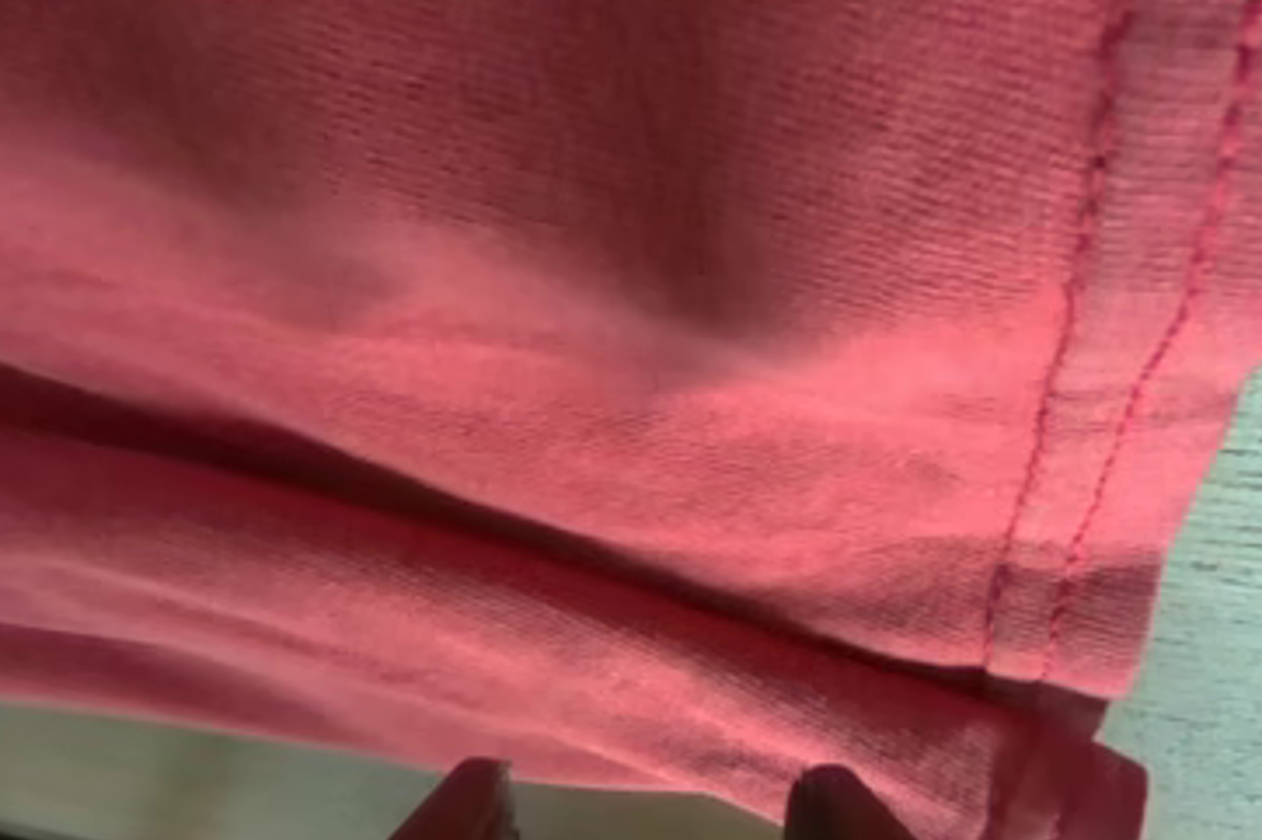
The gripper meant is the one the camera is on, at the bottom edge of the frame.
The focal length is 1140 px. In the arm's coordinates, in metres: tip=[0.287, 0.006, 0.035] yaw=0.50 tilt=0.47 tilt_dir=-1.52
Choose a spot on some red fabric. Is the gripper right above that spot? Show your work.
Red fabric: at (423, 270)
Where the gripper would land: (725, 485)
Error right in the picture ≈ -0.029 m
Error up in the picture ≈ 0.025 m
Picture right, in the arm's axes = (cos(yaw), sin(yaw)) = (cos(0.50), sin(0.50)) = (0.878, 0.479)
Picture up, in the arm's axes = (-sin(yaw), cos(yaw)) = (-0.479, 0.878)
Move = error right · picture right + error up · picture up = -0.029 · (0.878, 0.479) + 0.025 · (-0.479, 0.878) = (-0.037, 0.008) m
New position = tip + move = (0.287, 0.006) + (-0.037, 0.008) = (0.250, 0.014) m
Distance to move = √((-0.037)² + 0.008²) = 0.038 m
Lined up (within 0.02 m)? 0.038 ≥ 0.02, so no
